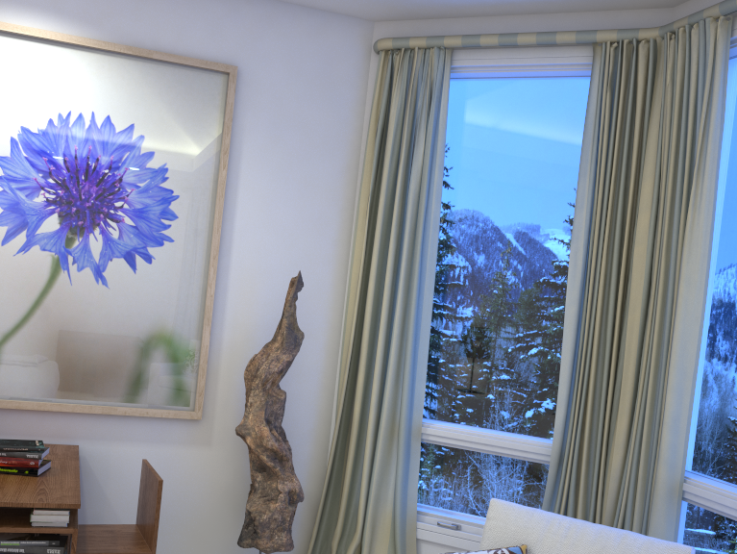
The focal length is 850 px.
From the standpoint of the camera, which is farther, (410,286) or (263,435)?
(410,286)

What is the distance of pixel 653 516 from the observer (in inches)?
114

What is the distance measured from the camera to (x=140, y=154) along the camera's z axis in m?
3.42

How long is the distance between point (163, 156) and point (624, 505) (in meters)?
2.22

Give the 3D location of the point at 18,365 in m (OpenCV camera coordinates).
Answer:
(-1.36, 0.34, 3.27)

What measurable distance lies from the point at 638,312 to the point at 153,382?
191 cm

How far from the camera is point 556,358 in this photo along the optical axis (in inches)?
134

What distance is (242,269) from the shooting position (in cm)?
357

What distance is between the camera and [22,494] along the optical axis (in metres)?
2.52

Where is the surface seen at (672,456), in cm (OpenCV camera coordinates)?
(103, 61, 288)

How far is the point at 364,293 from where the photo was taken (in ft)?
12.0

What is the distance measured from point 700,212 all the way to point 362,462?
1665mm

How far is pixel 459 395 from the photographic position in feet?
11.7

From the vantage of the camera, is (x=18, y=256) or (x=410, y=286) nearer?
(x=18, y=256)

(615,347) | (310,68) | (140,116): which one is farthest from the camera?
(310,68)

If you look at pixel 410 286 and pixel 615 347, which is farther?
pixel 410 286

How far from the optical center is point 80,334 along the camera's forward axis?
11.0 feet

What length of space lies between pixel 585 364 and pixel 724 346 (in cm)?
52

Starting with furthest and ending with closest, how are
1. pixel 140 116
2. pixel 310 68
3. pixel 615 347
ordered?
pixel 310 68, pixel 140 116, pixel 615 347

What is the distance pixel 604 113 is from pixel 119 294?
201 cm

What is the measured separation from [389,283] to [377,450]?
696mm

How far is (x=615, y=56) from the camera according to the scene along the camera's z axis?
328 cm

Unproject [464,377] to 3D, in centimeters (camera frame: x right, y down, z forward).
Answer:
(40, 42, 355)
